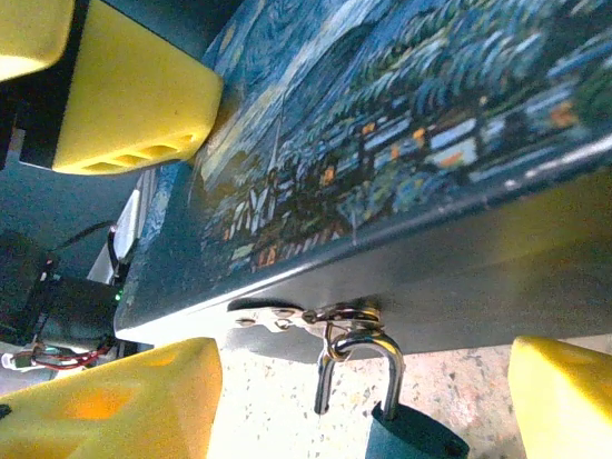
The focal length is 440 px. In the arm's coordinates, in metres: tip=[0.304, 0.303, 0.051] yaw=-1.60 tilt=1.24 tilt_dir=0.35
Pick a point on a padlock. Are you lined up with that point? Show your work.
Padlock: pixel (406, 431)
Spot straight below the gripper: (364, 358)
Offset right in the image: about -0.002 m
Offset up in the image: about -0.013 m
Image right, in the arm's axes = (cos(yaw), sin(yaw)) = (cos(-1.60), sin(-1.60)) = (-0.029, -1.000)
Image up, in the arm's axes = (-sin(yaw), cos(yaw)) = (1.000, -0.029)
Move = offset right * image right + offset up * image up = -0.002 * (-0.029, -1.000) + (-0.013) * (1.000, -0.029) = (-0.013, 0.002) m
Goal = tip + move = (0.304, 0.303) + (-0.013, 0.002) = (0.291, 0.305) m
Length of the move = sqrt((-0.013)^2 + 0.002^2) = 0.013 m
Lined up (within 0.02 m)? 0.013 < 0.02, so yes
